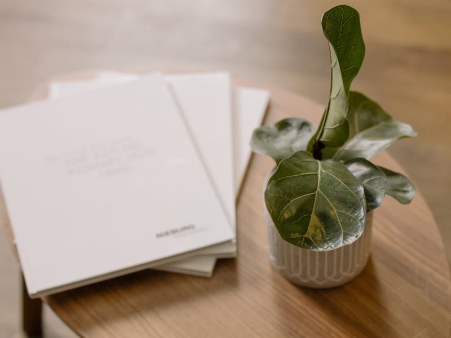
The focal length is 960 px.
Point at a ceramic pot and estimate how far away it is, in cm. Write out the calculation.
Pixel: (318, 261)
Edge pixels: (270, 256), (367, 261)
Size in pixels = √((367 − 270)² + (261 − 256)²) = 97 px
True size ≈ 10.8 cm
Distance = focal length × true size / size in pixels = 960 × 10.8 / 97 = 106.9 cm
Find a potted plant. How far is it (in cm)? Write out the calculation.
Pixel: (330, 172)
Edge pixels: (312, 287), (354, 9)
Size in pixels = √((354 − 312)² + (287 − 9)²) = 281 px
True size ≈ 28.7 cm
Distance = focal length × true size / size in pixels = 960 × 28.7 / 281 = 98.0 cm
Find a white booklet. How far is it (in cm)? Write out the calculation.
Pixel: (207, 136)
Edge pixels: (175, 76), (234, 256)
Size in pixels = √((234 − 175)² + (256 − 76)²) = 189 px
True size ≈ 25.1 cm
Distance = focal length × true size / size in pixels = 960 × 25.1 / 189 = 127.5 cm
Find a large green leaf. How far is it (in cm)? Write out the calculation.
Pixel: (341, 75)
Edge pixels: (320, 158), (348, 6)
Size in pixels = √((348 − 320)² + (158 − 6)²) = 155 px
True size ≈ 15.4 cm
Distance = focal length × true size / size in pixels = 960 × 15.4 / 155 = 95.4 cm
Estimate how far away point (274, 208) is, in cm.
96.1
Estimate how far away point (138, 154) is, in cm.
122.0
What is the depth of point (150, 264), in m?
1.118
